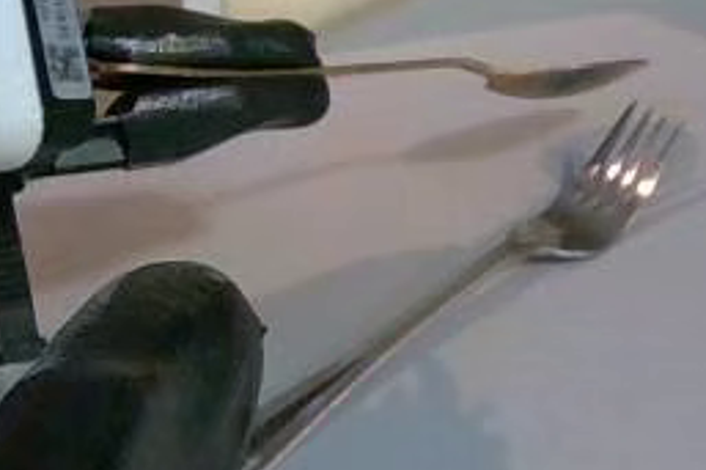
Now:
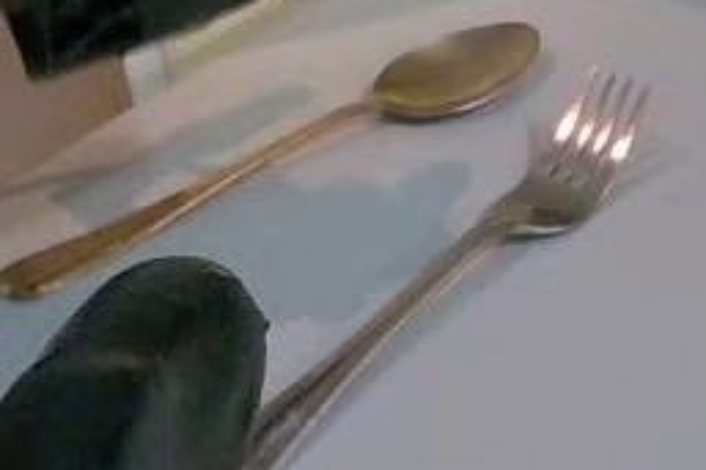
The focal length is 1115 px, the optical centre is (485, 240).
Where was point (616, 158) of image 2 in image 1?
[644, 189]
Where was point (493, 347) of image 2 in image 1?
[499, 362]
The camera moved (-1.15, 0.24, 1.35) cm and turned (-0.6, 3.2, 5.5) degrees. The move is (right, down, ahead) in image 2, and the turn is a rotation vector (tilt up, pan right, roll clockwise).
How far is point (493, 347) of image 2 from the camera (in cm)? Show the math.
Match in image 1: (499, 362)
Lens distortion: small
Without the rotation = (499, 362) rotated by (0.6, -3.2, -5.5) degrees = (448, 351)
Parallax in x = 448 - 493 = -45 px
Pixels from centre = 448 - 485 = -37 px
Depth = (focal length * move right - pixels from centre * move ahead) / parallax = (1115 * (-1.15) - (-37) * 1.35) / (-45) = (-1282.25 - (-49.95)) / (-45) = -1232.3 / (-45) = 27.4 cm
